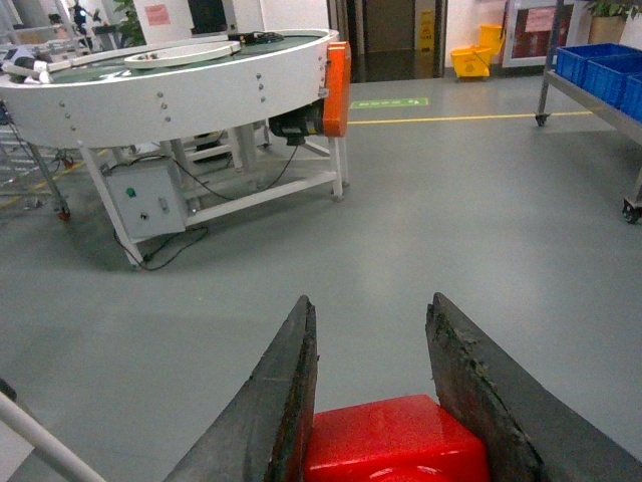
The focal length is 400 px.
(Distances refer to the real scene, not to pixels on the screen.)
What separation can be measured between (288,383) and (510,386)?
0.037 meters

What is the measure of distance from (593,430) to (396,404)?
1.48 inches

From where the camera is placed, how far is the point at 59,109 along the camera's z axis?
1550 mm

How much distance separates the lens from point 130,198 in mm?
1762

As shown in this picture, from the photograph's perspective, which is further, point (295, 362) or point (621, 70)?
point (621, 70)

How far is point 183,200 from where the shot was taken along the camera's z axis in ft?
6.194

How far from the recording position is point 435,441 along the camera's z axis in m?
0.073

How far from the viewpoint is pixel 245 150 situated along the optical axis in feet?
7.846

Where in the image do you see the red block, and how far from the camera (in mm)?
(395, 441), 73 mm

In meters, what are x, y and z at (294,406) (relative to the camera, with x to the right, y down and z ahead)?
(-0.006, 0.027, 0.071)

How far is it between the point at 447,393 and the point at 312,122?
200.7cm

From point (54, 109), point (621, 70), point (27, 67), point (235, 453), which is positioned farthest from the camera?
point (621, 70)

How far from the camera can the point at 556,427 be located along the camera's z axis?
6.0 centimetres

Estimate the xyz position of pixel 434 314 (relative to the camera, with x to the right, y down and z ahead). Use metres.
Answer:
(0.027, 0.016, 0.099)

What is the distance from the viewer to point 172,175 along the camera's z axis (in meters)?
1.783

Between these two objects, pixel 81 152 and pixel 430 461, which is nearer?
pixel 430 461

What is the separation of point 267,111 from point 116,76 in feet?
2.453

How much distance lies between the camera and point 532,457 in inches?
2.40
